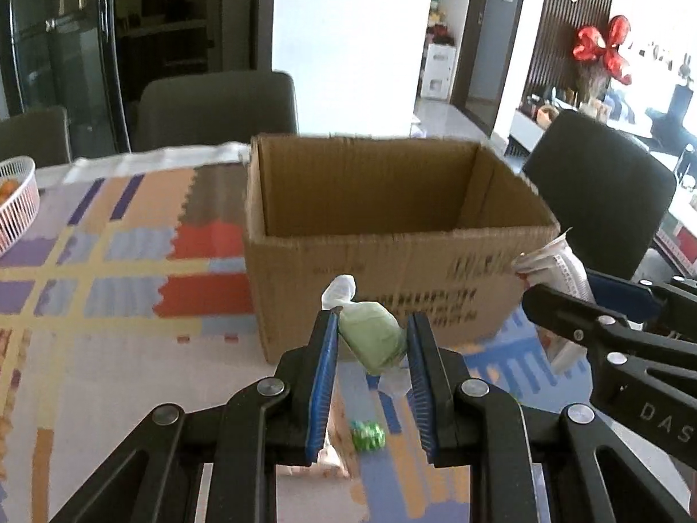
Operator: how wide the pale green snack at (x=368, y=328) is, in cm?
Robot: 2 cm
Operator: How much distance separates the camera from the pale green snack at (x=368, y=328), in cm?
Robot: 12 cm
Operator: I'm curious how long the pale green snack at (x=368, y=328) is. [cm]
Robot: 3 cm
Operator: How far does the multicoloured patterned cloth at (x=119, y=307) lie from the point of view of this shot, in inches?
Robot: 12 in
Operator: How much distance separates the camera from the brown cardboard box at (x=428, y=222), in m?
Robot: 0.40 m
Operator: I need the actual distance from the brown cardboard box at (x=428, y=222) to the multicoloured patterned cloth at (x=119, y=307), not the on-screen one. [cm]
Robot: 37 cm
